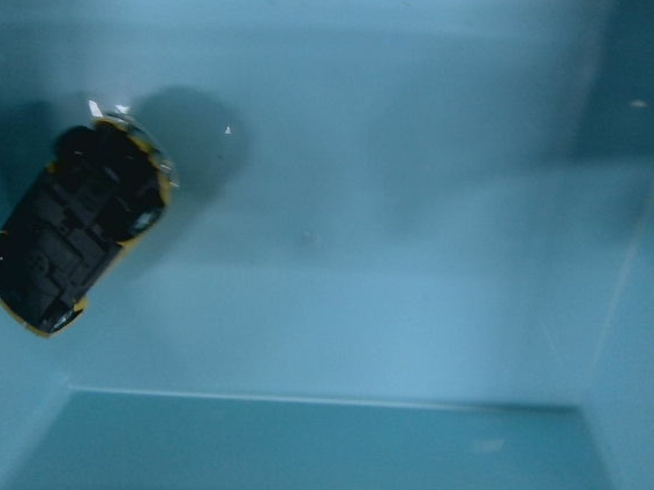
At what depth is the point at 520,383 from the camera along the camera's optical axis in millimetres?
302

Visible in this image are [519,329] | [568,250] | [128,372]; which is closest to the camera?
[568,250]

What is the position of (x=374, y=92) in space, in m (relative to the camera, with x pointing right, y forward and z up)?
(0.021, 0.233, 0.067)

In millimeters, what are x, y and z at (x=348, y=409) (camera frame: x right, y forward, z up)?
(13, 309, -96)

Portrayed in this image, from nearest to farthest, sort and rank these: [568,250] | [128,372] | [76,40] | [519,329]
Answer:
[76,40]
[568,250]
[519,329]
[128,372]

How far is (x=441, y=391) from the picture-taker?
0.306 metres

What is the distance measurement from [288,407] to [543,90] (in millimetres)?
214

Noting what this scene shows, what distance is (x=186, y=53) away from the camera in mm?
231

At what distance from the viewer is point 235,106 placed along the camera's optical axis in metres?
0.239

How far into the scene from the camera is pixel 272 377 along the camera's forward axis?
0.304 meters

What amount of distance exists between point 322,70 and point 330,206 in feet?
0.208

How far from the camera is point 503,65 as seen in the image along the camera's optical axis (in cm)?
22.6

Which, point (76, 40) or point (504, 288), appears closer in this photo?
point (76, 40)

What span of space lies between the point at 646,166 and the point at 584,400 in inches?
5.47

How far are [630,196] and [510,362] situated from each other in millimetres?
107

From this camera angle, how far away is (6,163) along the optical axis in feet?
0.836

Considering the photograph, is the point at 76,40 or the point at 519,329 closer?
the point at 76,40

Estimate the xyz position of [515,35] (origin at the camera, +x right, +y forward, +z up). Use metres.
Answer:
(0.078, 0.221, 0.088)

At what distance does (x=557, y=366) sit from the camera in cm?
29.6

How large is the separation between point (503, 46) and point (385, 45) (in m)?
0.049

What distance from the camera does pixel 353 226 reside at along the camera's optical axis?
262mm

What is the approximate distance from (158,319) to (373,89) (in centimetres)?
16.6

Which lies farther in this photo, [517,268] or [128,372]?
[128,372]
